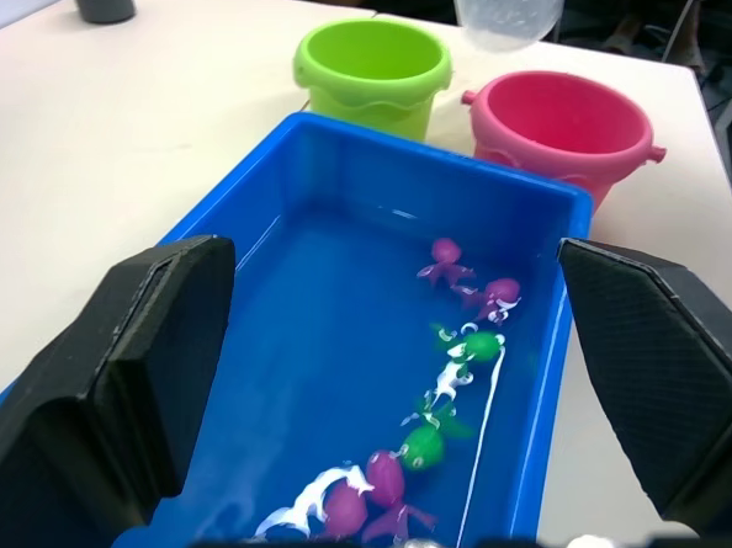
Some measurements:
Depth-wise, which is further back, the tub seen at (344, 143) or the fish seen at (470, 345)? the tub
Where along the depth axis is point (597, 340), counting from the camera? 8.5 cm
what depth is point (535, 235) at 29.5 cm
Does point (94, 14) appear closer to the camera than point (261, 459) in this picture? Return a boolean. false
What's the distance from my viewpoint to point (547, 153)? 27.7 cm
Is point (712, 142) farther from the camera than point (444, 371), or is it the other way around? point (712, 142)
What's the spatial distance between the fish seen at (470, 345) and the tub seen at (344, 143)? 14.8 cm
